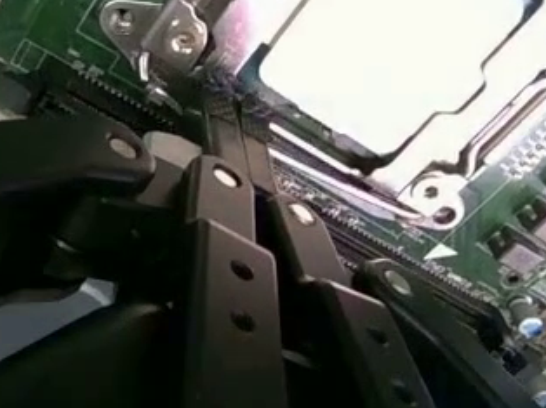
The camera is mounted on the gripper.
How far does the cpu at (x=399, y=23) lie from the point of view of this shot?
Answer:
0.142 meters.
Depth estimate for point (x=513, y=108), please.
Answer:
0.161 meters.
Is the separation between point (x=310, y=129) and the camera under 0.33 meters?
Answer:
Yes.
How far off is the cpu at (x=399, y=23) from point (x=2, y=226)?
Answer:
0.089 meters.
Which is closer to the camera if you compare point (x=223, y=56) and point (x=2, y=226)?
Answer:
Point (x=2, y=226).
